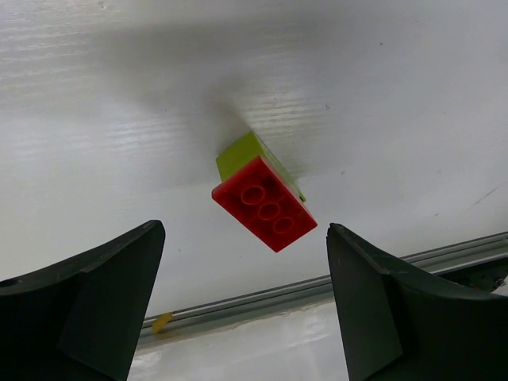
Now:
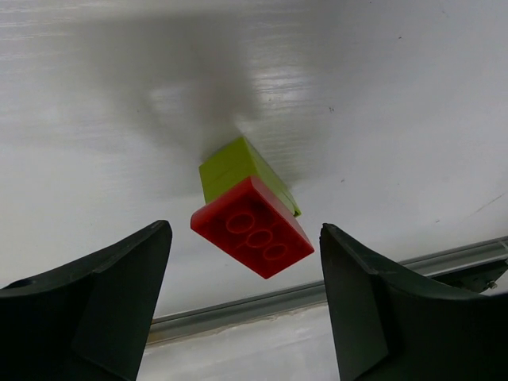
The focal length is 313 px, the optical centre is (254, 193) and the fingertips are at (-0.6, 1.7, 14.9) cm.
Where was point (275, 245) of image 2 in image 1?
[282, 218]
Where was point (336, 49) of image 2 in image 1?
[327, 55]
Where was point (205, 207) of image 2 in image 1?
[222, 183]
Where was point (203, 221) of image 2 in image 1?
[222, 191]
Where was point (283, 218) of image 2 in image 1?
[289, 192]
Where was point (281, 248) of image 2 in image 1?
[288, 221]
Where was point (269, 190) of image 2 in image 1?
[277, 171]
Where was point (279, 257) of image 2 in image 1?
[287, 231]
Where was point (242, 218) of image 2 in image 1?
[254, 190]
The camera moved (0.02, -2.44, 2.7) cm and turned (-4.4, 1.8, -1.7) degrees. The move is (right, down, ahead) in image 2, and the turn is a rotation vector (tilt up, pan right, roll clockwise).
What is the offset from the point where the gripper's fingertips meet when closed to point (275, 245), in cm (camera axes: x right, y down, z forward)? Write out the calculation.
Match in image 1: (282, 218)
Lens distortion: small
Without the rotation = (282, 218) rotated by (4.4, -1.8, 1.7) degrees = (272, 195)
Shift in y = 195 - 245 = -50 px
Pixels from centre = 195 - 193 = 2 px
Depth = (focal length × move down - pixels from centre × move ahead) / shift = (313 × (-2.44) - 2 × 2.7) / (-50) = (-763.72 - 5.4) / (-50) = -769.12 / (-50) = 15.4 cm
Right of the camera = (x - centre x) × depth / focal length = (275 - 254) × 15.4 / 313 = 1.0 cm
Down from the camera = (y - centre y) × depth / focal length = (245 - 193) × 15.4 / 313 = 2.6 cm
From the fingertips = (right, down, depth) - fingertips = (1.0, 2.6, 15.4) - (-0.6, 1.7, 14.9) = (1.6, 0.9, 0.5) cm
Is that point where the fingertips would close? yes
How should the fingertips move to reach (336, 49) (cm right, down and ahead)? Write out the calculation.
Match in image 1: (327, 55)
Lens distortion: small
Without the rotation = (327, 55) rotated by (4.4, -1.8, 1.7) degrees = (324, 29)
Shift in y = 29 - 49 = -20 px
Pixels from centre = 29 - 193 = -164 px
Depth = (focal length × move down - pixels from centre × move ahead) / shift = (313 × (-2.44) - (-164) × 2.7) / (-20) = (-763.72 - (-442.8)) / (-20) = -320.92 / (-20) = 16.0 cm
Right of the camera = (x - centre x) × depth / focal length = (336 - 254) × 16.0 / 313 = 4.2 cm
Down from the camera = (y - centre y) × depth / focal length = (49 - 193) × 16.0 / 313 = -7.4 cm
From the fingertips = (right, down, depth) - fingertips = (4.2, -7.4, 16.0) - (-0.6, 1.7, 14.9) = (4.8, -9.1, 1.1) cm
Is that point where the fingertips would close? no
